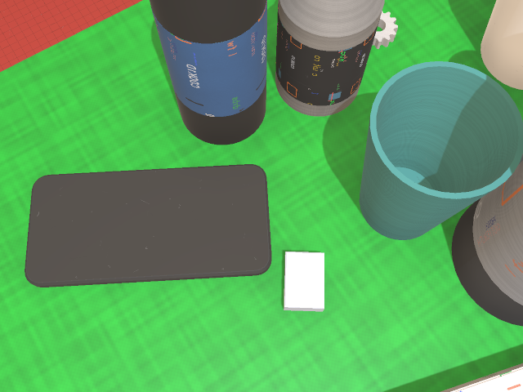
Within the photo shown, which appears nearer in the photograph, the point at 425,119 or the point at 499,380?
the point at 499,380

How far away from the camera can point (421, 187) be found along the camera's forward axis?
270 millimetres

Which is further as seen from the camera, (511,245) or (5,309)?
(5,309)

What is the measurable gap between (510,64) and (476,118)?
4.11 inches

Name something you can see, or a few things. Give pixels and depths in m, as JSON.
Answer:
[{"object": "cup", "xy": [435, 147], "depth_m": 0.352}, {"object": "block", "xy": [304, 281], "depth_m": 0.348}]

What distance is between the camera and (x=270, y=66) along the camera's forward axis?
0.416m

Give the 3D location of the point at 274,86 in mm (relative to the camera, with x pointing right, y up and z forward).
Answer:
(9, 77, 410)

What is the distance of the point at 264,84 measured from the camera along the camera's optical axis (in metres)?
0.361

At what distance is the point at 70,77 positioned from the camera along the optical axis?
0.413 metres

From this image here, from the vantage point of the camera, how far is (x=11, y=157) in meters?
0.391

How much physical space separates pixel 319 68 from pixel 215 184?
0.099 meters

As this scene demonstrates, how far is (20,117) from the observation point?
0.402 metres

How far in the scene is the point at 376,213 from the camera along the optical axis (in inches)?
13.46

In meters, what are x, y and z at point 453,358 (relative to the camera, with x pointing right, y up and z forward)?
(0.114, -0.097, 0.344)

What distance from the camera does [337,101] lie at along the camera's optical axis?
387mm

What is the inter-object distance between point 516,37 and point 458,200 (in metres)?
0.154

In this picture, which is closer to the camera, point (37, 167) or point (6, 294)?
point (6, 294)

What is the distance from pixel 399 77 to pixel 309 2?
6.5cm
